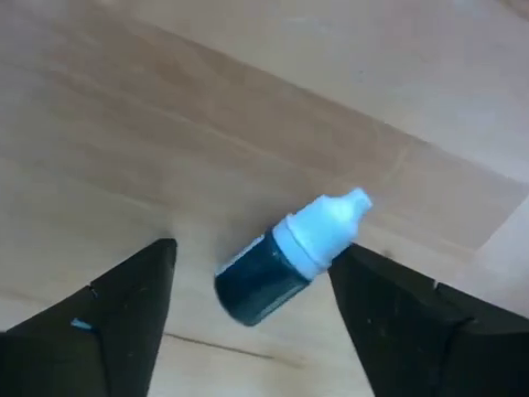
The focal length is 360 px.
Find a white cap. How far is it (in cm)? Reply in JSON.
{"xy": [315, 233], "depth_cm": 9.6}
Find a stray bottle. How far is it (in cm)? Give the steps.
Position in the image: (290, 254)
Endpoints: (224, 306), (367, 197)
Span in the image = sqrt((367 - 224)**2 + (306 - 197)**2) = 180 px
Actual span ~ 5.2 cm
Depth = focal length * actual span / span in the image = 360 * 5.2 / 180 = 10.4 cm
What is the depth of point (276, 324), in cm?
13.0
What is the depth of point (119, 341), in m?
0.065
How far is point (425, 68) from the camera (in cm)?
8.7
